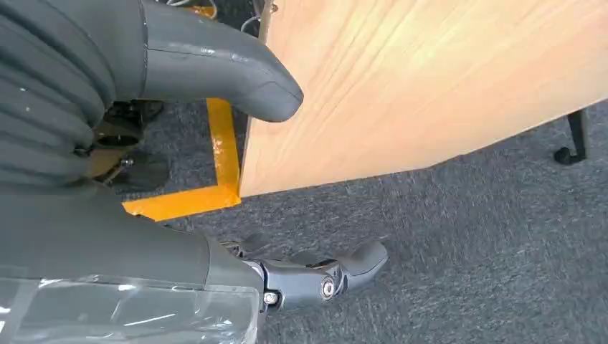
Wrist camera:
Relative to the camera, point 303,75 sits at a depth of 253 mm.
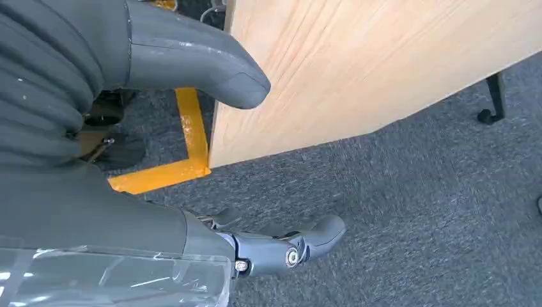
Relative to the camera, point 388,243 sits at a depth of 888 mm.
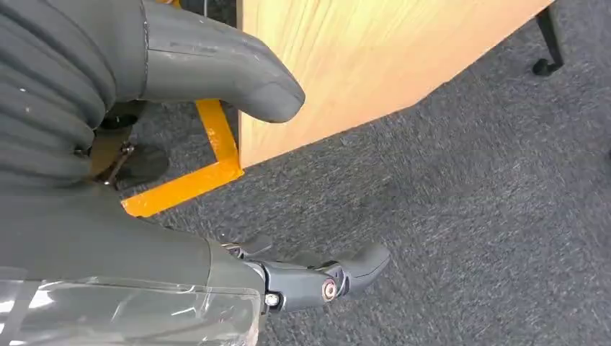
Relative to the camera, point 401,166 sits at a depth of 911 mm.
